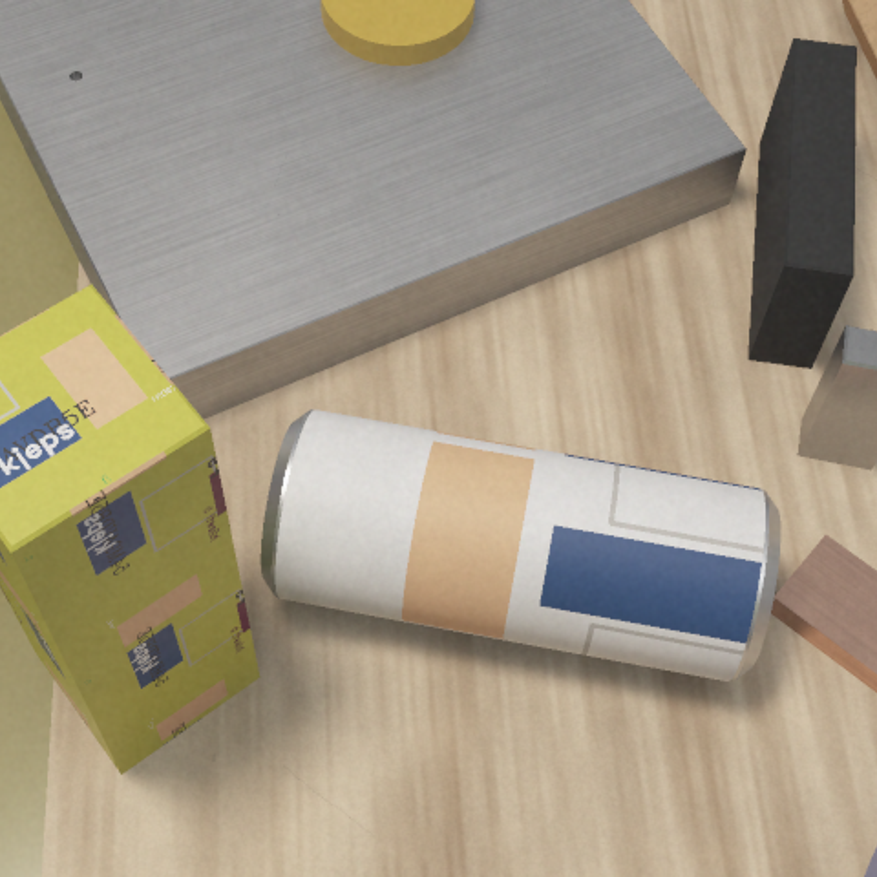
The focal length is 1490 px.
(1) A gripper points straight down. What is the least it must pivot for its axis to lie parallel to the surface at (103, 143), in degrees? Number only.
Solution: 90
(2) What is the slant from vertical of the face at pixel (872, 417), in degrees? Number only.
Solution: 0
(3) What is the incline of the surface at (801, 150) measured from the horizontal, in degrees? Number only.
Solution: 1
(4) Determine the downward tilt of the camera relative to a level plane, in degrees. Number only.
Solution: 60
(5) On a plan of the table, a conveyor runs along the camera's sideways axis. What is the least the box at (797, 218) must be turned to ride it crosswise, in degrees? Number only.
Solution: 6
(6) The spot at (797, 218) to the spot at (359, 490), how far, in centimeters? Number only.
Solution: 16
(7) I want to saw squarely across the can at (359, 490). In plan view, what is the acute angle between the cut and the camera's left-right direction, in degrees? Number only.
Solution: 82
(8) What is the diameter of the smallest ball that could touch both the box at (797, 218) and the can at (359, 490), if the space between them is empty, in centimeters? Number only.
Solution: 6
